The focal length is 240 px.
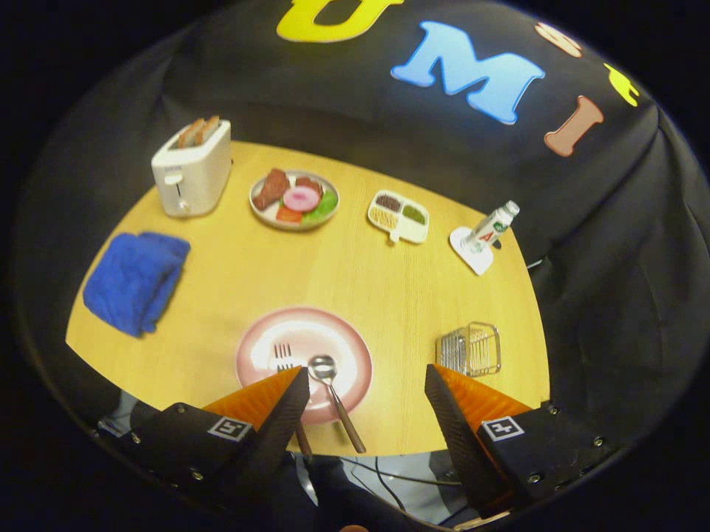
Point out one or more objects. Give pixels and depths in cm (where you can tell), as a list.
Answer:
- white toaster [192, 168]: 33.2 cm
- pink plate [351, 347]: 36.8 cm
- metal fork [282, 356]: 33.0 cm
- blue cloth [135, 281]
- divided dish [399, 216]: 63.0 cm
- wire cutlery holder [470, 349]

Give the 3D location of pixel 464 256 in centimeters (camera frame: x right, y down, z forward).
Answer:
(29.6, -3.1, 61.4)

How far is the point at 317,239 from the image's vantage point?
51.6 cm

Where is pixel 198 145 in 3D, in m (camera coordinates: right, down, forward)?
(-0.312, -0.274, 0.344)

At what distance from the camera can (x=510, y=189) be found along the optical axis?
26.95 inches

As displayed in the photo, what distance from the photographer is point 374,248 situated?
21.52 inches

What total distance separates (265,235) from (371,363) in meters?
0.35

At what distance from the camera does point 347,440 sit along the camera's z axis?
0.911 feet

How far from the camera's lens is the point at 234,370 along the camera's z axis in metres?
0.30

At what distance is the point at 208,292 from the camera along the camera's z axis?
0.36 m

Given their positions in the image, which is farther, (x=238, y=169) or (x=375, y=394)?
(x=238, y=169)

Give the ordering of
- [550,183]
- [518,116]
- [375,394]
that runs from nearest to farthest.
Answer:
[375,394] → [518,116] → [550,183]

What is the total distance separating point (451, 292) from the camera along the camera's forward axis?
530 millimetres

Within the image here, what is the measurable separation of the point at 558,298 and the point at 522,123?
75.5 centimetres

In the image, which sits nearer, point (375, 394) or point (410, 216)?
point (375, 394)

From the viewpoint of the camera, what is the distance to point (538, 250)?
0.79m

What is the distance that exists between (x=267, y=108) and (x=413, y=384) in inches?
34.72

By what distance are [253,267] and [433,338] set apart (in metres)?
0.38
